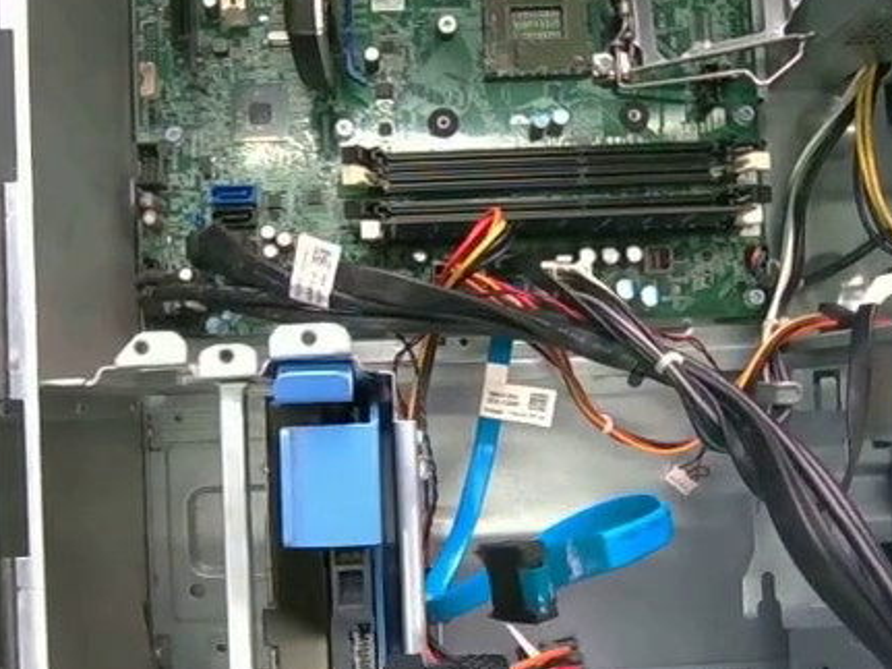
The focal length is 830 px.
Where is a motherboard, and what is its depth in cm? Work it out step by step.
Position in the image: (381, 56)
Opposite edges: (135, 96), (758, 96)
Size in the image = 758 − 135 = 623 px
True size ≈ 24.3 cm
Depth = focal length × true size ÷ size in the image = 830 × 24.3 ÷ 623 = 32.4 cm
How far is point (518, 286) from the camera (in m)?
0.273
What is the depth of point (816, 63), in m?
0.309
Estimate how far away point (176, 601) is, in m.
0.328
